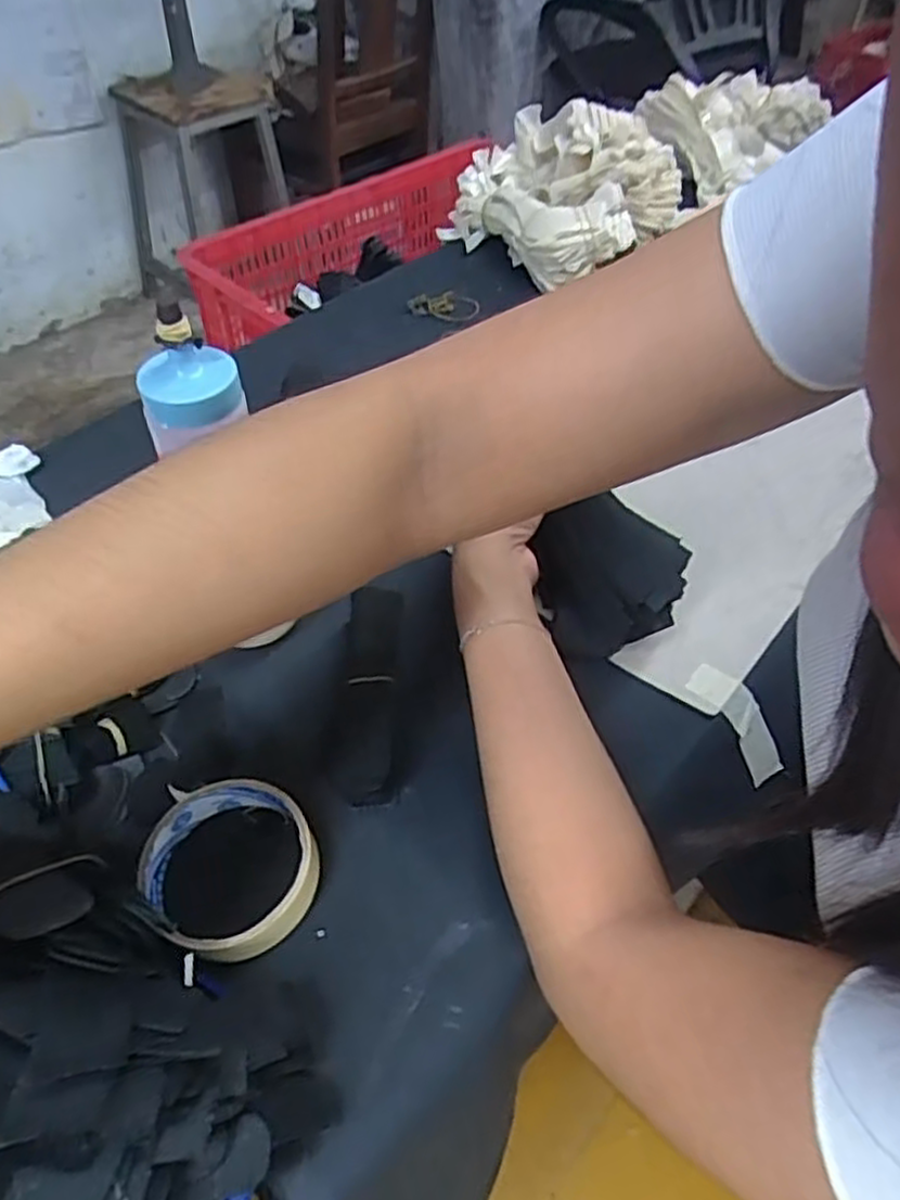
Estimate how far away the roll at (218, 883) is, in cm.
39.7
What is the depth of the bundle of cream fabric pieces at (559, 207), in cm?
79.1
